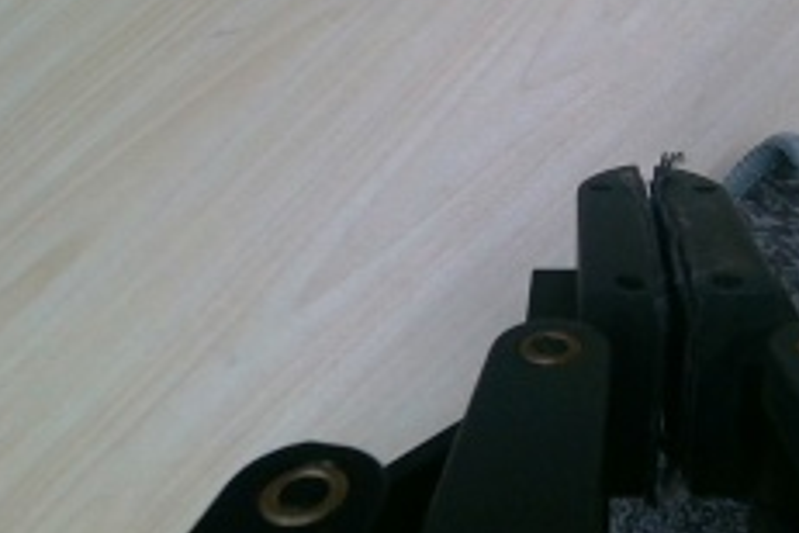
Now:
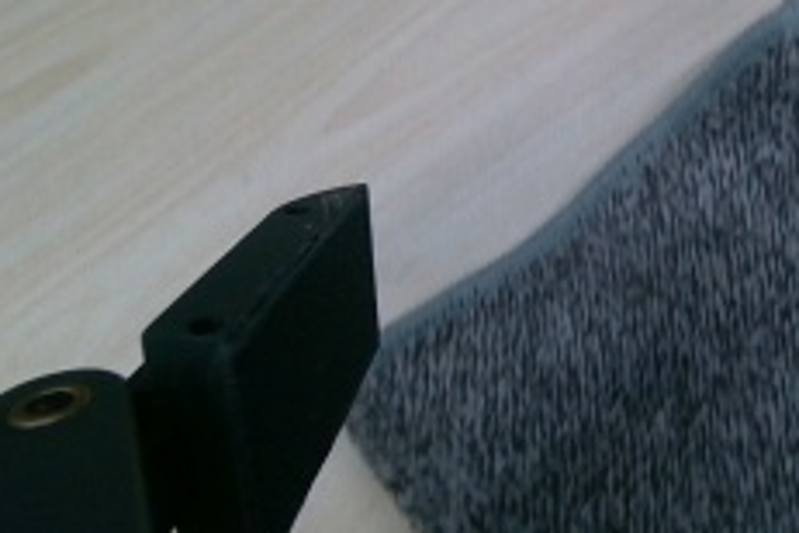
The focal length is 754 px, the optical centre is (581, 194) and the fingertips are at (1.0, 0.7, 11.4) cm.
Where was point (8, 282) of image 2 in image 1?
[31, 481]
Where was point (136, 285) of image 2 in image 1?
[143, 476]
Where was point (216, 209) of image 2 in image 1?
[208, 394]
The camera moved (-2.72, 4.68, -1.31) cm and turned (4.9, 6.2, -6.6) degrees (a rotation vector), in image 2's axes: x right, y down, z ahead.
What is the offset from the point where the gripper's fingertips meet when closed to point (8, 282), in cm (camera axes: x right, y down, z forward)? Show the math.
Same point in image 1: (31, 481)
Lens distortion: small
Without the rotation = (31, 481) rotated by (-4.9, -6.2, 6.6) degrees = (-168, 510)
Disparity in y = 510 - 282 = 228 px
Pixels from centre = 510 - 194 = 316 px
Depth = (focal length * move down - pixels from centre * move ahead) / disparity = (754 * 4.68 - 316 * (-1.31)) / 228 = (3528.72 - (-413.96)) / 228 = 3942.68 / 228 = 17.3 cm
Right of the camera ~ -13.3 cm
Down from the camera ~ 2.0 cm
Offset = (right, down, depth) - fingertips = (-13.3, 2.0, 17.3) - (1.0, 0.7, 11.4) = (-14.3, 1.3, 5.9) cm
Between the fingers? no
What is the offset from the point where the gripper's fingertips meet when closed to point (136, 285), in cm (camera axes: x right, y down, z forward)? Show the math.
Same point in image 1: (143, 476)
Lens distortion: small
Without the rotation = (143, 476) rotated by (-4.9, -6.2, 6.6) degrees = (-31, 513)
Disparity in y = 513 - 285 = 228 px
Pixels from centre = 513 - 194 = 319 px
Depth = (focal length * move down - pixels from centre * move ahead) / disparity = (754 * 4.68 - 319 * (-1.31)) / 228 = (3528.72 - (-417.89)) / 228 = 3946.61 / 228 = 17.3 cm
Right of the camera = (x - centre x) * depth / focal length = (136 - 581) * 17.3 / 754 = -10.2 cm
Down from the camera = (y - centre y) * depth / focal length = (285 - 194) * 17.3 / 754 = 2.1 cm
Offset = (right, down, depth) - fingertips = (-10.2, 2.1, 17.3) - (1.0, 0.7, 11.4) = (-11.2, 1.4, 5.9) cm
Between the fingers? no
